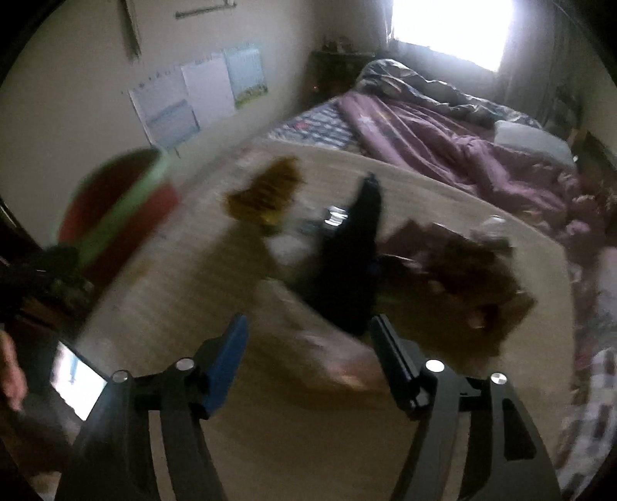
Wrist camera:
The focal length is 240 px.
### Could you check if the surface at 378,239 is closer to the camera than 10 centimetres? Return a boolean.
false

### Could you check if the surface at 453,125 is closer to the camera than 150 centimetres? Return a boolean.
true

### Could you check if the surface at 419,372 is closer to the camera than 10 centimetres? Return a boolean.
true

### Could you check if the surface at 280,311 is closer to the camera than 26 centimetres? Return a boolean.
true

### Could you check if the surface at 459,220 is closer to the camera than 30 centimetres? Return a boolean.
true

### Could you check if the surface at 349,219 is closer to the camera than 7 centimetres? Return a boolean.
false

